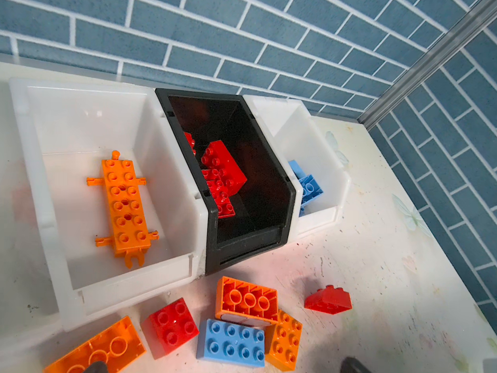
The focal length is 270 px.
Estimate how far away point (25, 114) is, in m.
0.200
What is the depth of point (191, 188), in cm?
23.8
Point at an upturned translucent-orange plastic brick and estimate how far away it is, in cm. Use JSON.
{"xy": [94, 352], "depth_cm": 19.9}
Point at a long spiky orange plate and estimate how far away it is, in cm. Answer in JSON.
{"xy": [125, 207], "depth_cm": 26.4}
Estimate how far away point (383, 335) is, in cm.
37.3
